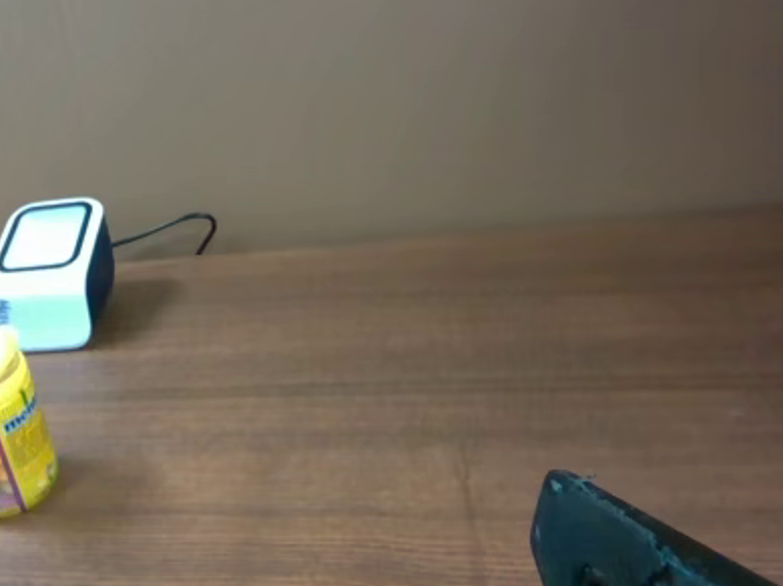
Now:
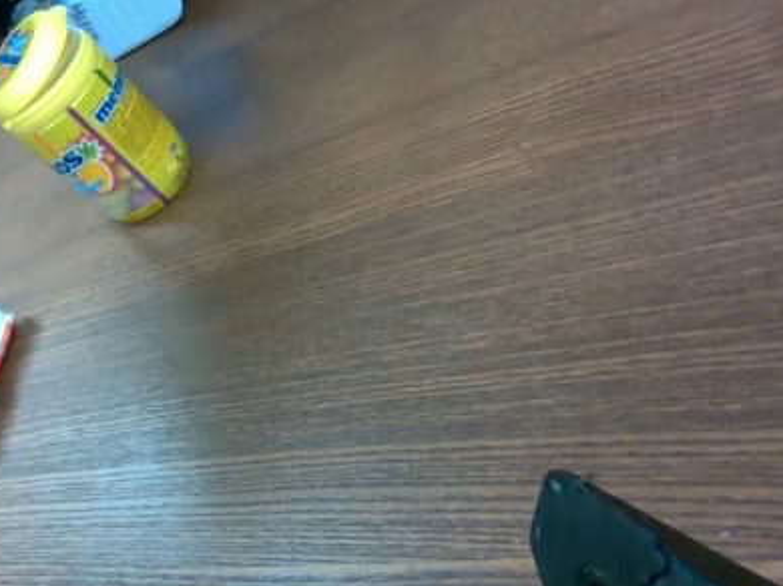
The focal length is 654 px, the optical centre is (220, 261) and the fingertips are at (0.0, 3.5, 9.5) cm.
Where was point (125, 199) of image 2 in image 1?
out of view
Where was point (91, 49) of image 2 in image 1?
[24, 371]
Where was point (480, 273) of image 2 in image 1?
out of view
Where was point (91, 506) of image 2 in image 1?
out of view
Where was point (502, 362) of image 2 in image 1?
out of view
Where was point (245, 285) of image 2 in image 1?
out of view
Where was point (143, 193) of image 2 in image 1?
[8, 497]
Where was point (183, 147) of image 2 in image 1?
[55, 468]
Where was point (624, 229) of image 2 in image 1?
out of view
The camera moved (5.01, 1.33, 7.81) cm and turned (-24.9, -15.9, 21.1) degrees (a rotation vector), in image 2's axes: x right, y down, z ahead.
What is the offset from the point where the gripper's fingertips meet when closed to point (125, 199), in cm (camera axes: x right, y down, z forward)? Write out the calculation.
Match in image 1: out of view, so can't triangulate
Estimated depth ≈ 31.5 cm
Right of the camera = (x - centre x) × depth / focal length = (125 - 220) × 31.5 / 654 = -4.6 cm
Down from the camera = (y - centre y) × depth / focal length = (199 - 261) × 31.5 / 654 = -3.0 cm
From the fingertips = (right, down, depth) - fingertips = (-4.6, -3.0, 31.5) - (0.0, 3.5, 9.5) = (-4.6, -6.5, 22.0) cm
Would closing now pinch that exact spot? no
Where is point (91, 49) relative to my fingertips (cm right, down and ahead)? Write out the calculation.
Match in image 1: (24, 371)
Lens distortion: small
Without the rotation = (24, 371) rotated by (24.9, 15.9, -21.1) degrees = (208, 117)
Parallax in x = 208 - 91 = 117 px
Pixels from centre = 208 - 220 = -12 px
Depth = (focal length × move right - pixels from centre × move ahead) / parallax = (654 × 5.01 - (-12) × 7.81) / 117 = (3276.54 - (-93.72)) / 117 = 3370.26 / 117 = 28.8 cm
Right of the camera = (x - centre x) × depth / focal length = (91 - 220) × 28.8 / 654 = -5.7 cm
Down from the camera = (y - centre y) × depth / focal length = (49 - 261) × 28.8 / 654 = -9.3 cm
From the fingertips = (right, down, depth) - fingertips = (-5.7, -9.3, 28.8) - (0.0, 3.5, 9.5) = (-5.7, -12.8, 19.3) cm
Would closing now pinch that exact spot? no
